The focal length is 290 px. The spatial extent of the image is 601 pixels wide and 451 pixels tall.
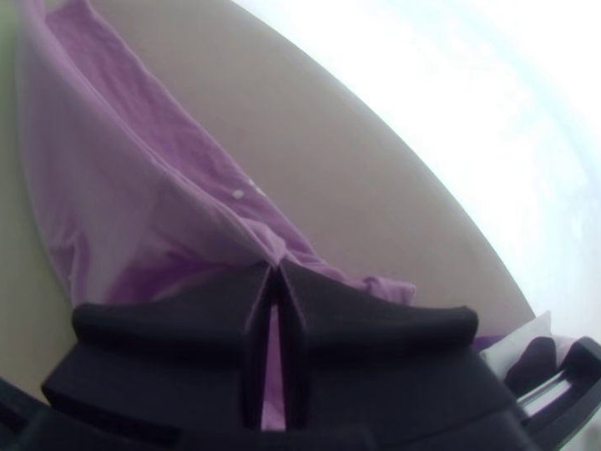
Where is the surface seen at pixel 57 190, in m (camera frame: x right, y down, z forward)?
(-0.178, -0.020, 0.154)

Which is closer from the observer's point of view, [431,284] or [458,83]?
[431,284]

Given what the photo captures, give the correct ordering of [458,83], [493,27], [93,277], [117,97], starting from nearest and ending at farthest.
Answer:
[93,277] → [117,97] → [493,27] → [458,83]

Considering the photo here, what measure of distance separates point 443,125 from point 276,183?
0.942 ft

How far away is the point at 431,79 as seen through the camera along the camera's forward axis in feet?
1.14

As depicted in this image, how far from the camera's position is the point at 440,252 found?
264 mm

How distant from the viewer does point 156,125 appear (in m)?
0.21

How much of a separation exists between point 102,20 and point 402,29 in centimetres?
41.8

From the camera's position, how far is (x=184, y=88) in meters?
0.23

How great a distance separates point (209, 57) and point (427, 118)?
0.971ft

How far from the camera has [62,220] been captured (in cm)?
15.0

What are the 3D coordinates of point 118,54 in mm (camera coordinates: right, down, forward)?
(-189, -174, 214)

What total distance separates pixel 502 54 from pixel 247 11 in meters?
0.36

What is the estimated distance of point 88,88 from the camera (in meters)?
0.19

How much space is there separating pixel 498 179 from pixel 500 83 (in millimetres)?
144

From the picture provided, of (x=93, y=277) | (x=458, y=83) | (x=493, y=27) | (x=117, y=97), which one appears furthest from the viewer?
(x=458, y=83)

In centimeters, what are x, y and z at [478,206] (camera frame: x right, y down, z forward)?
(23.4, -1.7, 32.3)

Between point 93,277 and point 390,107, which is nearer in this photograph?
point 93,277

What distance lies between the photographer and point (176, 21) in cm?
26.7

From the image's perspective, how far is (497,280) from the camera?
283 mm

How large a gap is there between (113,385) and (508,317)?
0.38m

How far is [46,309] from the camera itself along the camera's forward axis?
135mm
